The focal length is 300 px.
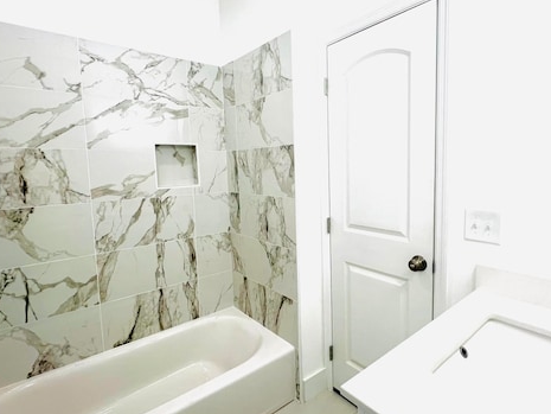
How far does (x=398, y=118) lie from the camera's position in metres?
1.26

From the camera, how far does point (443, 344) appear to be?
78 cm

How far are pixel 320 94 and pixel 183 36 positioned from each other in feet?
3.27

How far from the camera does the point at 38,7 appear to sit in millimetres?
1466

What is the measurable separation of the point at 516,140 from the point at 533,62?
24cm

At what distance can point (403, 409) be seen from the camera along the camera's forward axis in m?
0.58

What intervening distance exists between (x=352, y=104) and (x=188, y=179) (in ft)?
3.86

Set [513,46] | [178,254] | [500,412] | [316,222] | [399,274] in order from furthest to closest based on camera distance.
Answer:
[178,254] → [316,222] → [399,274] → [513,46] → [500,412]

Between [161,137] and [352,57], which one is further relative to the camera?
[161,137]

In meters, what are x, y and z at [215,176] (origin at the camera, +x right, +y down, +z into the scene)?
(-0.41, -0.22, 2.06)

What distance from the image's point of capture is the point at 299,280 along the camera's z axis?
163cm

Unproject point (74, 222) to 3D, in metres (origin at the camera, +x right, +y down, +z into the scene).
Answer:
(-1.05, 0.08, 1.63)

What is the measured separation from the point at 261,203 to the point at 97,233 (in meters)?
0.92

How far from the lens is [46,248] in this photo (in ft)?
5.16

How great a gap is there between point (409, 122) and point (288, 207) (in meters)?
0.73

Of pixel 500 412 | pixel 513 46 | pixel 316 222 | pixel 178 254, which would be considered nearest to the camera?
pixel 500 412

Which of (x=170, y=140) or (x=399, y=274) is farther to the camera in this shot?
(x=170, y=140)

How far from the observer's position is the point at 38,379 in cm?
158

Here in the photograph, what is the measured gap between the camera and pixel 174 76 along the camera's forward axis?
185 centimetres

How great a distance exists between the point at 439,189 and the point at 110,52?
5.94ft

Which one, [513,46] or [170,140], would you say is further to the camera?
[170,140]

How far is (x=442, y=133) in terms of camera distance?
112 centimetres

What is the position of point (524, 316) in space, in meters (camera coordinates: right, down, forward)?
(0.77, 0.33, 0.89)
